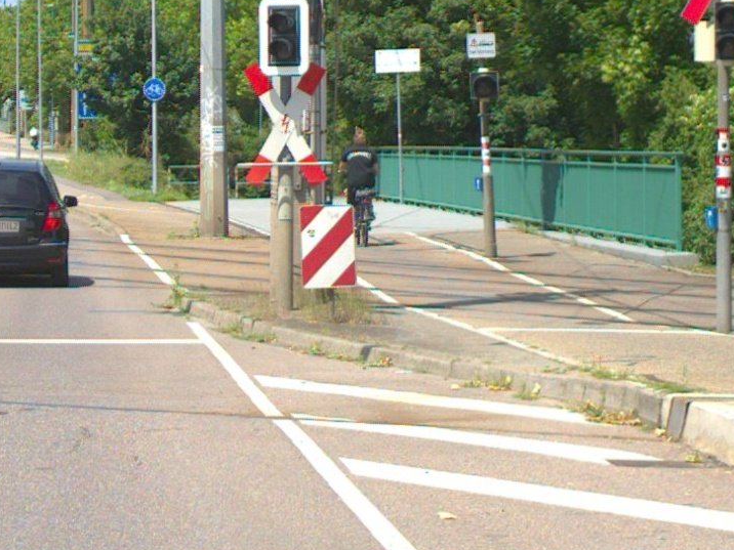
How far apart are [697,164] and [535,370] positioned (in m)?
27.2

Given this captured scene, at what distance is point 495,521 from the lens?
15.8 metres

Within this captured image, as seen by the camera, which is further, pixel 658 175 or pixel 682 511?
pixel 658 175

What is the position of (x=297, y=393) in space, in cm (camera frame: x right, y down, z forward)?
(-49, 83, 2482)

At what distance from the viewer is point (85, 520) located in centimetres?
1557

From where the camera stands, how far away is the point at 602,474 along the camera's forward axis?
18361 mm

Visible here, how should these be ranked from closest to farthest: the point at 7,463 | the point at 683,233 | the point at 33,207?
1. the point at 7,463
2. the point at 33,207
3. the point at 683,233

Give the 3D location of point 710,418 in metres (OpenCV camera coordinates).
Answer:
(2.01, 0.83, 20.82)

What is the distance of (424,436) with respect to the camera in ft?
67.9

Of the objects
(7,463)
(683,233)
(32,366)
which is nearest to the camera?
(7,463)

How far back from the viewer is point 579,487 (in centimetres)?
1759

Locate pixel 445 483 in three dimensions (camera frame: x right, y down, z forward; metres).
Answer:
(0.39, 1.04, 17.68)

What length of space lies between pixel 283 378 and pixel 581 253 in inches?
941

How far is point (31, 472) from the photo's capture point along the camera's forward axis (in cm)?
1799

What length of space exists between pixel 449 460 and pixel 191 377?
7631 millimetres

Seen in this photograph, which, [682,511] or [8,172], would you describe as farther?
[8,172]

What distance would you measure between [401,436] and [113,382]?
5763 mm

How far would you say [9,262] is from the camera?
42.3m

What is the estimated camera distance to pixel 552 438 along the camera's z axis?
2090 centimetres

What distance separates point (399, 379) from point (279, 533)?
11.5 metres

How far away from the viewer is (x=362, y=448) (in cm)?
2007

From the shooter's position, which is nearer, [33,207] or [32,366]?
[32,366]

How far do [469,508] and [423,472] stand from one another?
209 cm
